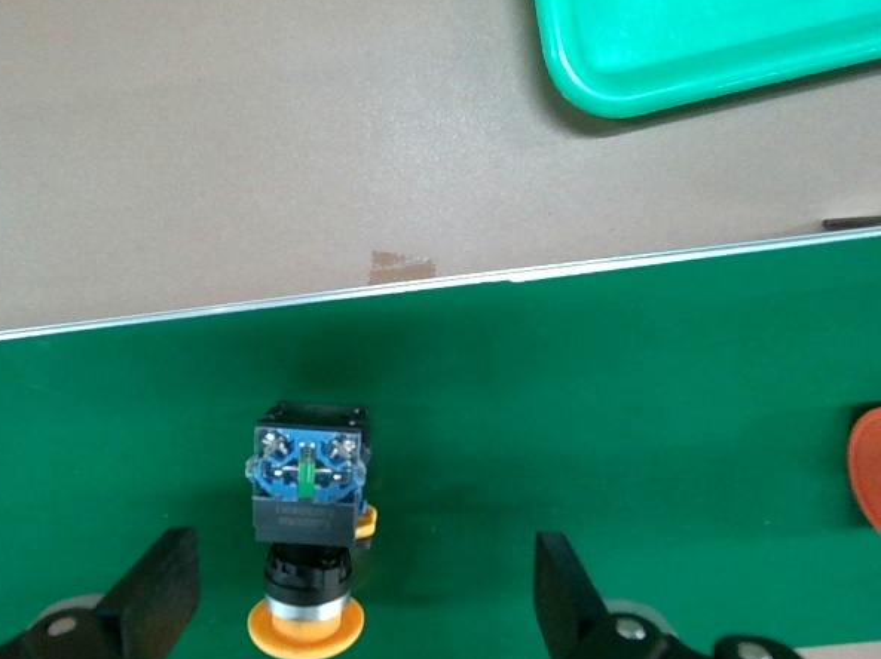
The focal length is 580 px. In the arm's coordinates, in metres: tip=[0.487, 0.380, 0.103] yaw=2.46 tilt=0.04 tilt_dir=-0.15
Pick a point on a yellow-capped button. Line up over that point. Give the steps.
Yellow-capped button: at (309, 492)
Spot straight below the gripper: (377, 516)
Offset right in the image ≈ -0.016 m
Offset up in the image ≈ 0.018 m
Image right, in the arm's axes = (cos(yaw), sin(yaw)) = (cos(2.46), sin(2.46)) = (-0.777, 0.630)
Image up, in the arm's axes = (-sin(yaw), cos(yaw)) = (-0.630, -0.777)
Move = offset right × image right + offset up × image up = -0.016 × (-0.777, 0.630) + 0.018 × (-0.630, -0.777) = (0.001, -0.024) m
Goal = tip + move = (0.487, 0.380) + (0.001, -0.024) = (0.488, 0.356) m
Distance to move = √(0.001² + (-0.024)²) = 0.024 m
Lined up before moving (within 0.02 m)? 0.024 ≥ 0.02, so no
